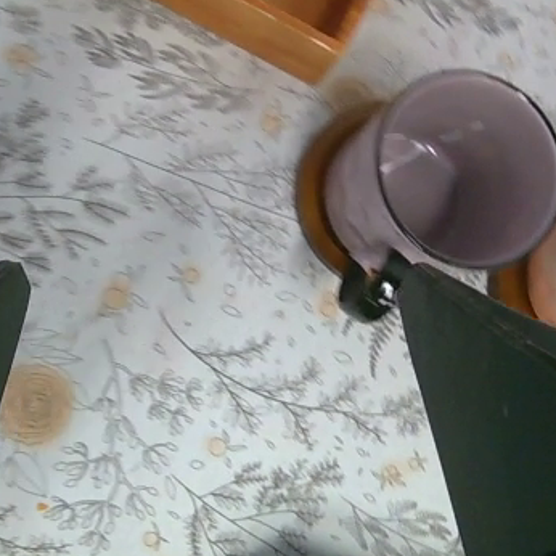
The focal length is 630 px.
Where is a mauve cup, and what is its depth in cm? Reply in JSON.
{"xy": [450, 179], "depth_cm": 35.3}
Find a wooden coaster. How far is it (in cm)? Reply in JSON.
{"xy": [325, 147], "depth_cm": 35.4}
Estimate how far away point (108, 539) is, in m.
0.306
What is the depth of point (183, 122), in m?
0.351
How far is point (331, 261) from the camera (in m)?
0.342
